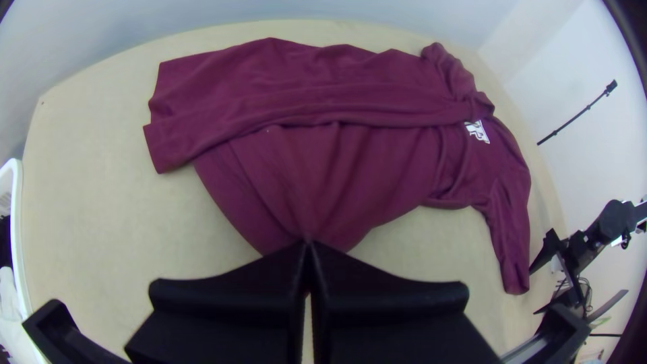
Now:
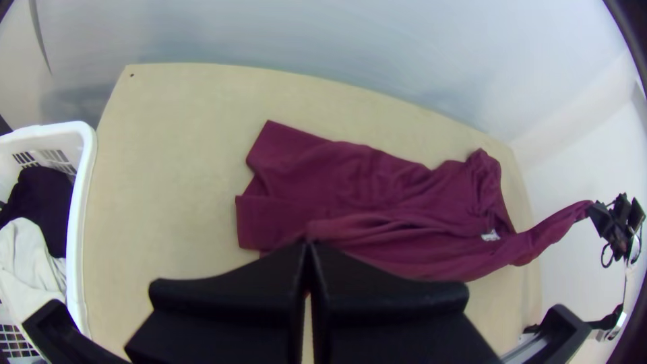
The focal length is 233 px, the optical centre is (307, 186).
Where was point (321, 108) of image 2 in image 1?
[204, 52]
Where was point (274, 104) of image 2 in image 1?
[153, 68]
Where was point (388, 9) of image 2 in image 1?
out of view
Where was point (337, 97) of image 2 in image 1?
[224, 36]
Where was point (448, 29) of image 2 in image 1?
out of view
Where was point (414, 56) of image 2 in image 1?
out of view
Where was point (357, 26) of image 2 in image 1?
out of view
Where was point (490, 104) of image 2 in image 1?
[436, 11]
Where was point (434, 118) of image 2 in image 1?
[361, 28]
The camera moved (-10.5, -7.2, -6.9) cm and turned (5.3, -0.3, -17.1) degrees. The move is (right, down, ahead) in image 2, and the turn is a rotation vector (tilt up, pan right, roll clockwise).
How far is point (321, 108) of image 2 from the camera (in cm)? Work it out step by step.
In image 1: (204, 52)
Lens distortion: too large to triangulate
Estimated depth ≈ 34.4 cm
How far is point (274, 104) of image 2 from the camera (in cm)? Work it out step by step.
In image 1: (153, 68)
Lens distortion: too large to triangulate
Estimated depth ≈ 31.6 cm
